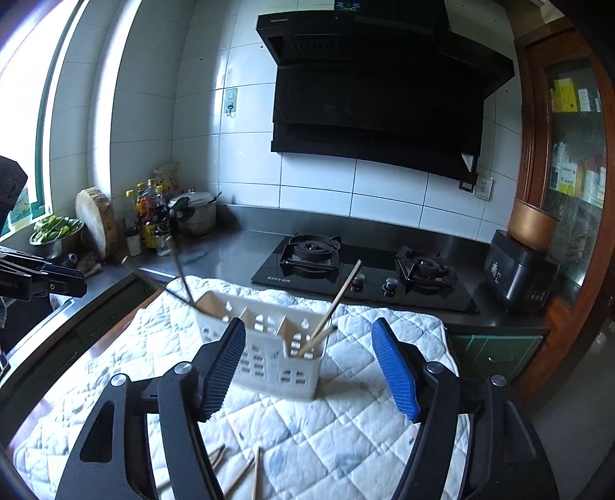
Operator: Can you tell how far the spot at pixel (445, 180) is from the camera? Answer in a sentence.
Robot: That's 884mm.
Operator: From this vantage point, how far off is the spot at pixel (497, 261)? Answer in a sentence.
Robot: I'd say 673mm.
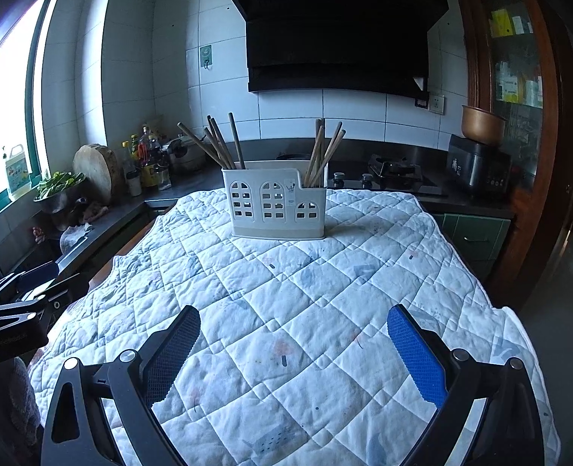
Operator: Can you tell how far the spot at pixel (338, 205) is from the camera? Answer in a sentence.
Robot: That's 599mm.
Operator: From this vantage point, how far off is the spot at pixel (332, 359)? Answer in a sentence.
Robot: I'd say 233mm.
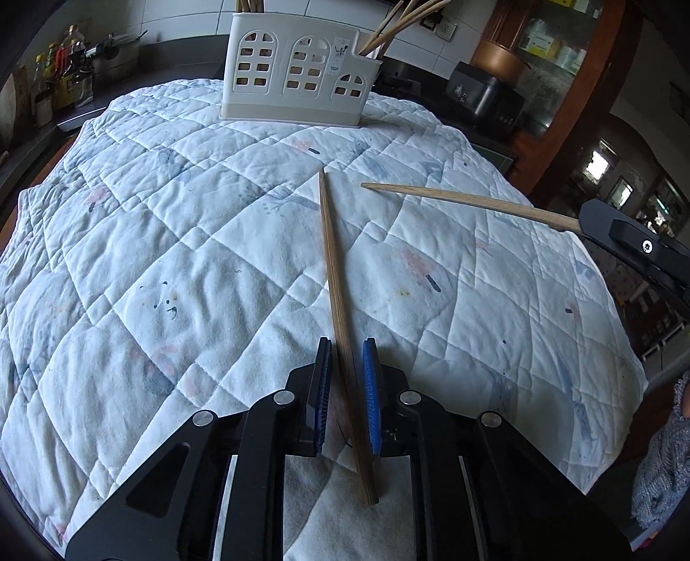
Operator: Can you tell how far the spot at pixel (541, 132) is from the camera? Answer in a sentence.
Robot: That's 780mm.
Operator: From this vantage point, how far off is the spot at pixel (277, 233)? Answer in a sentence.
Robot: I'd say 164mm.
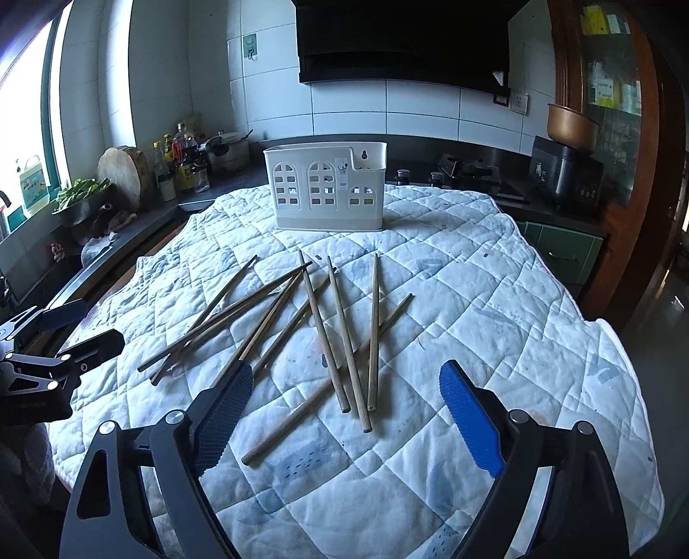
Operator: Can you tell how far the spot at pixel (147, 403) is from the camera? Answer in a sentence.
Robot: That's 185mm.
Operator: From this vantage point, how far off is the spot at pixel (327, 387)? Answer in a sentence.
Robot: I'd say 209mm.
